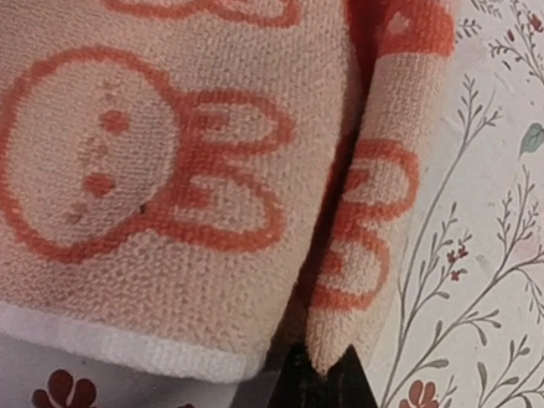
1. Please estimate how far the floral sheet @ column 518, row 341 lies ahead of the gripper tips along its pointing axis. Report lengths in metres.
0.026 metres.
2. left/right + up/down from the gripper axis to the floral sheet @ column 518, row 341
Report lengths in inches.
2.8 inches to the right and 1.3 inches down.
